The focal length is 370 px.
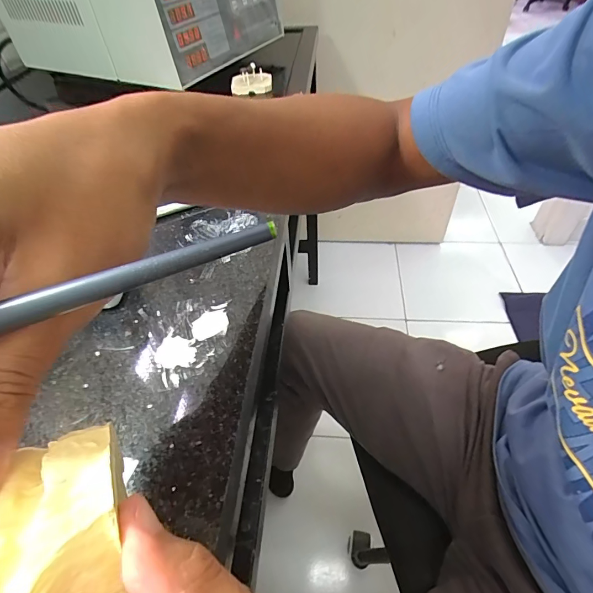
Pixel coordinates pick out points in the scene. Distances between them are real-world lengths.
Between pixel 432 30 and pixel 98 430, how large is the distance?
151.8 centimetres

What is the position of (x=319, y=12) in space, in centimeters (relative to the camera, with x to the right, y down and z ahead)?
(5.7, -68.4, 88.8)

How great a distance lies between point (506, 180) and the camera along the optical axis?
265 millimetres

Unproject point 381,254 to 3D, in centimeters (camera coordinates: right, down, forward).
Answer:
(32.3, -15.9, 140.4)

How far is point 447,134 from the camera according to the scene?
26.0cm

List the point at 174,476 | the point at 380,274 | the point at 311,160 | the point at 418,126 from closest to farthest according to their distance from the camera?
1. the point at 174,476
2. the point at 311,160
3. the point at 418,126
4. the point at 380,274

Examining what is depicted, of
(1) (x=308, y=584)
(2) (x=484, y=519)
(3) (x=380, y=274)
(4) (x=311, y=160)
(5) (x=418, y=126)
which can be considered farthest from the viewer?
(3) (x=380, y=274)

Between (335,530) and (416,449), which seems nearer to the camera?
(416,449)

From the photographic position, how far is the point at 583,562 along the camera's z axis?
0.911ft

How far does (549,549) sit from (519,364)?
0.215 meters

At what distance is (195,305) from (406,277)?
4.396 ft

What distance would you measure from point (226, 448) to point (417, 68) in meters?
1.418

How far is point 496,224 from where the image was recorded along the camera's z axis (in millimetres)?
1382

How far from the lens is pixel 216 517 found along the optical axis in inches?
6.85

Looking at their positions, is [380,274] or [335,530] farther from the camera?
[380,274]

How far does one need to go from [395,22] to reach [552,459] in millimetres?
1255

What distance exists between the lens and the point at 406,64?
121.5cm

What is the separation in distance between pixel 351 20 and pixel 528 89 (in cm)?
101.0

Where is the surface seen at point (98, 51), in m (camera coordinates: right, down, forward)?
(-0.297, -0.367, 0.552)

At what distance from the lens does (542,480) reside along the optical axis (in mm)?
321

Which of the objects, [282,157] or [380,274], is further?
[380,274]

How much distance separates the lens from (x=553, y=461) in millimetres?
320

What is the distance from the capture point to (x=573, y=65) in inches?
8.23
